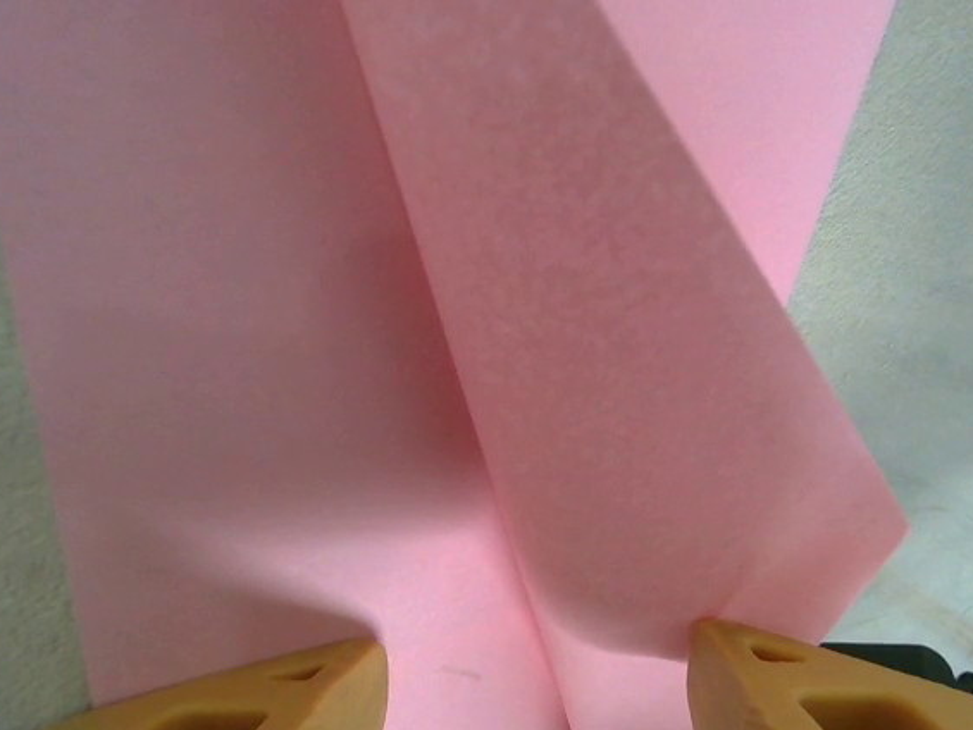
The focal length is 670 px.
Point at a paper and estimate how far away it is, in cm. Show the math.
Location: (271, 472)
Edge pixels: (38, 413), (841, 413)
Size in the image = 841 − 38 = 803 px
True size ≈ 8.9 cm
Depth = focal length × true size / size in the image = 670 × 8.9 / 803 = 7.4 cm
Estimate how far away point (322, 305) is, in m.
0.065
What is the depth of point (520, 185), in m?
0.065
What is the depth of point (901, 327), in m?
0.141
